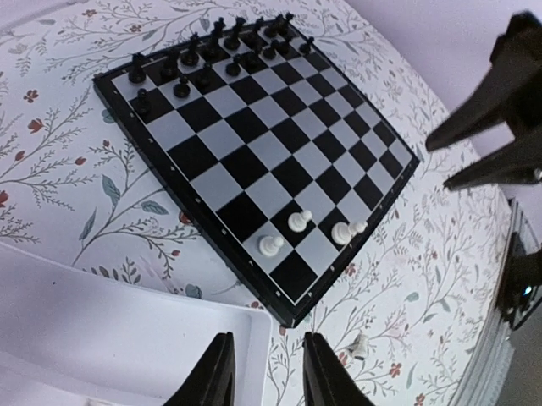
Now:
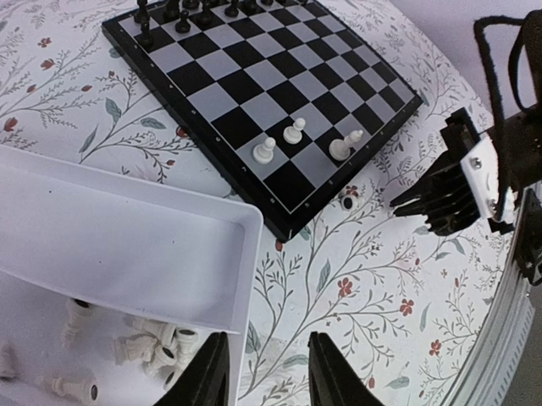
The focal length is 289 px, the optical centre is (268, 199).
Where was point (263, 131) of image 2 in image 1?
[268, 219]
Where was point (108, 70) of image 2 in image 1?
[103, 139]
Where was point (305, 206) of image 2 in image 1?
[308, 296]
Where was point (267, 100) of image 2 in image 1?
[271, 182]
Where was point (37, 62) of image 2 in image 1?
[24, 121]
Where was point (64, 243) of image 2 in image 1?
[76, 336]
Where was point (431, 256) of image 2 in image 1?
[419, 320]
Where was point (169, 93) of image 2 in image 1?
[171, 177]
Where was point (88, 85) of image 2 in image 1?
[82, 157]
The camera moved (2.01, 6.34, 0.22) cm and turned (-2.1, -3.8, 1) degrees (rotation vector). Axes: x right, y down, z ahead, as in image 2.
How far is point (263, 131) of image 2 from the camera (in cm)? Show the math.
In image 1: (268, 219)
Lens distortion: small
Corrected for the turn = (268, 219) rotated by (2.1, 3.8, -1) degrees = (287, 208)
Parallax in y = 208 − 131 = 77 px
Pixels from centre = 208 − 199 = 9 px
Depth = (focal length × move down − pixels from centre × move ahead) / parallax = (289 × 6.34 − 9 × 0.22) / 77 = (1832.26 − 1.98) / 77 = 1830.28 / 77 = 23.8 cm
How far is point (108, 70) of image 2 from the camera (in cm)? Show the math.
In image 1: (103, 139)
Lens distortion: too large to triangulate
Depth by eye ≈ 22.6 cm
